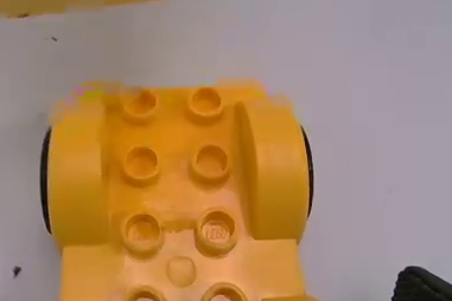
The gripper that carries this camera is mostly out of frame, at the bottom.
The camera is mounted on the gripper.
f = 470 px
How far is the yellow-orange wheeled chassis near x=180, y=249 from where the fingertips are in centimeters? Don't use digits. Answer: One centimetre.
